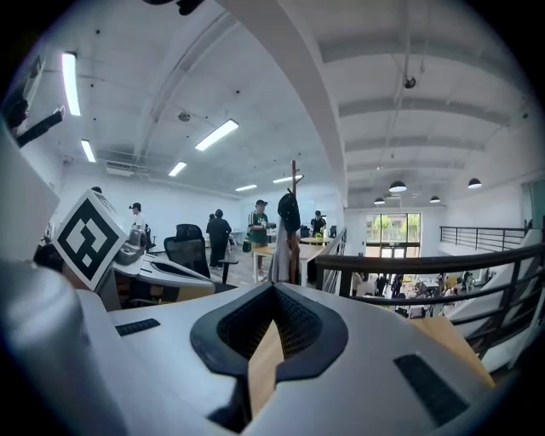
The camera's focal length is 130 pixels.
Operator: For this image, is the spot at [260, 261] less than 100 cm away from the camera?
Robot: No
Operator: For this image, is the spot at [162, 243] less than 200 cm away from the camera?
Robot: No
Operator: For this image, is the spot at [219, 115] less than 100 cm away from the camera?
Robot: No
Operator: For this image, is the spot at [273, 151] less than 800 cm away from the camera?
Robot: Yes
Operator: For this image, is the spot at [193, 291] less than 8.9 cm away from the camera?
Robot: No
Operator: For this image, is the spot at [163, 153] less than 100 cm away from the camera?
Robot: No
